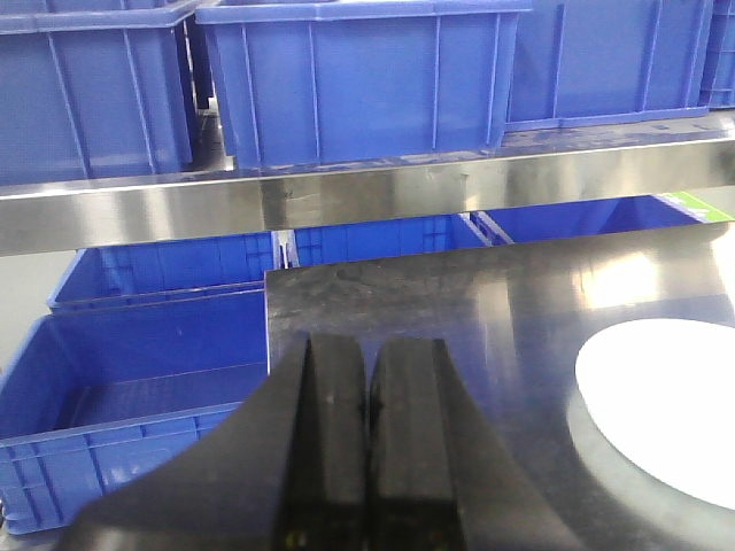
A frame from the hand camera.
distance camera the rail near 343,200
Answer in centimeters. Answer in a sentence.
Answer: The z-distance from the camera to the rail near 343,200 is 58.9 centimeters.
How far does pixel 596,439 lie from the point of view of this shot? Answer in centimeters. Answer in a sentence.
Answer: The distance from the camera to pixel 596,439 is 37.8 centimeters.
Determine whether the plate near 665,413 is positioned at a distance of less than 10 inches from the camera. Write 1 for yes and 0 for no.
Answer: 0
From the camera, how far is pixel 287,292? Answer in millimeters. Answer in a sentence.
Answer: Seen from the camera, pixel 287,292 lies at a depth of 563 millimeters.
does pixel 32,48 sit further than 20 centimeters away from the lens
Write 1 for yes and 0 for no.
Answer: 1
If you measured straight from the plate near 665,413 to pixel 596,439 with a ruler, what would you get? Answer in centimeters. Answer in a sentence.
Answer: The segment joining the plate near 665,413 and pixel 596,439 has a length of 6.0 centimeters.
